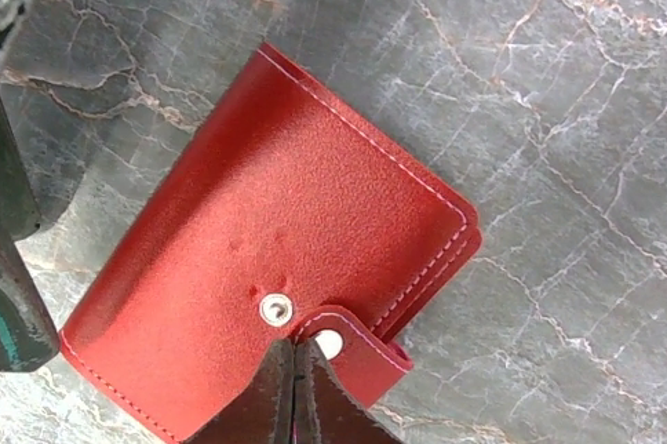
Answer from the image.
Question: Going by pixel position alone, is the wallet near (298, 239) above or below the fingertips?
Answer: Above.

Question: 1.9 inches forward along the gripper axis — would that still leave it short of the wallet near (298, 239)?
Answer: No.

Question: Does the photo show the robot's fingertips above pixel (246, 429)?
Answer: Yes.

